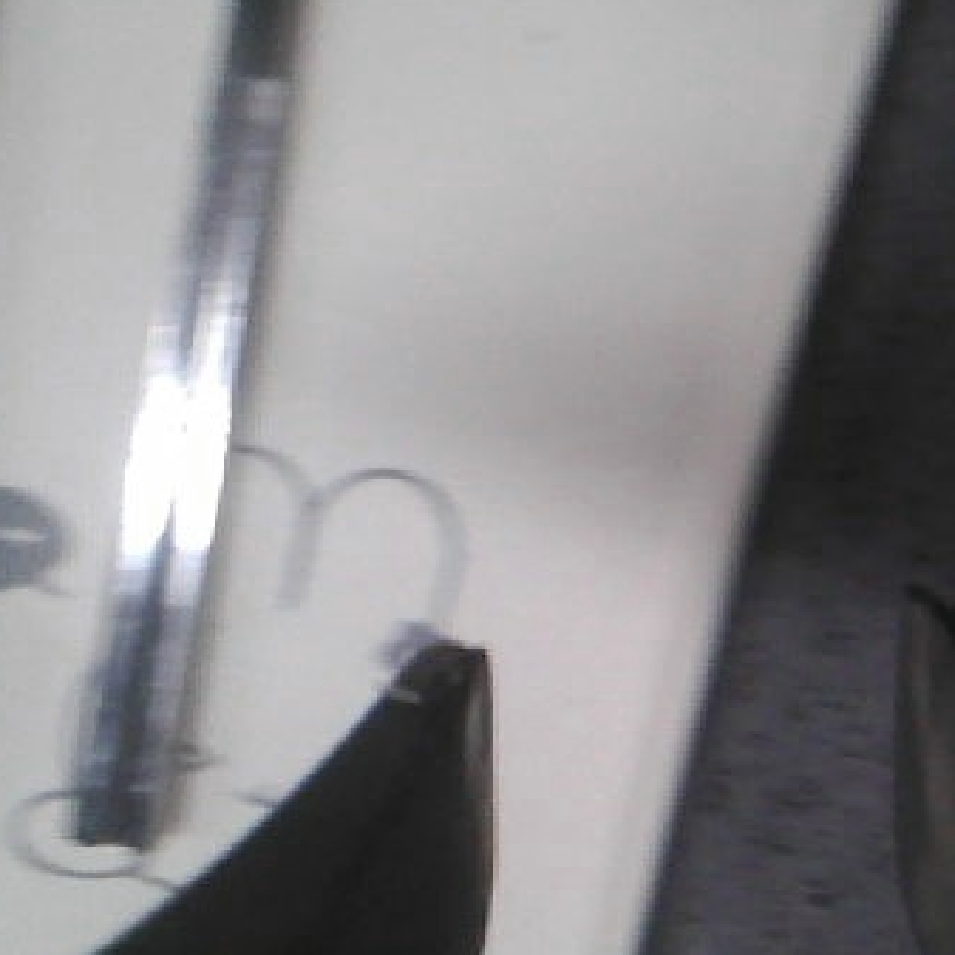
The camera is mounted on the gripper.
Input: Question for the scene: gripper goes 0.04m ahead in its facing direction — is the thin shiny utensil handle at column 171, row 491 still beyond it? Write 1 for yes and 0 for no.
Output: 1
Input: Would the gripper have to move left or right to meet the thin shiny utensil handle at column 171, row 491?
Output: left
